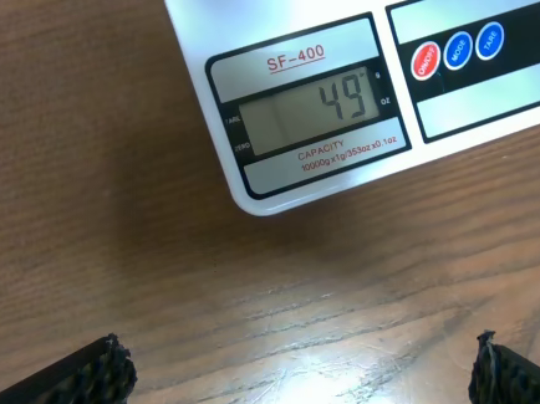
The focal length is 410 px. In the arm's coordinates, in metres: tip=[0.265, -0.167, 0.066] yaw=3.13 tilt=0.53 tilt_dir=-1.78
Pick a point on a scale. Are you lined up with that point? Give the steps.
Scale: at (350, 88)
Spot straight below the gripper: (282, 317)
Gap right in the picture ≈ 0.024 m
Gap up in the picture ≈ 0.089 m
Picture right, in the arm's axes = (cos(yaw), sin(yaw)) = (cos(3.13), sin(3.13)) = (-1.000, 0.012)
Picture up, in the arm's axes = (-sin(yaw), cos(yaw)) = (-0.012, -1.000)
Move = gap right × picture right + gap up × picture up = 0.024 × (-1.000, 0.012) + 0.089 × (-0.012, -1.000) = (-0.025, -0.089) m
New position = tip + move = (0.265, -0.167) + (-0.025, -0.089) = (0.240, -0.256) m
Distance to move = √((-0.025)² + (-0.089)²) = 0.092 m
Lined up (within 0.02 m)? 0.092 ≥ 0.02, so no
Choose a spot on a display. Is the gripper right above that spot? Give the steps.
Display: at (322, 106)
Spot straight below the gripper: (282, 317)
Gap right in the picture ≈ 0.013 m
Gap up in the picture ≈ 0.082 m
Picture right, in the arm's axes = (cos(yaw), sin(yaw)) = (cos(3.13), sin(3.13)) = (-1.000, 0.012)
Picture up, in the arm's axes = (-sin(yaw), cos(yaw)) = (-0.012, -1.000)
Move = gap right × picture right + gap up × picture up = 0.013 × (-1.000, 0.012) + 0.082 × (-0.012, -1.000) = (-0.014, -0.082) m
New position = tip + move = (0.265, -0.167) + (-0.014, -0.082) = (0.251, -0.249) m
Distance to move = √((-0.014)² + (-0.082)²) = 0.083 m
Lined up (within 0.02 m)? 0.083 ≥ 0.02, so no
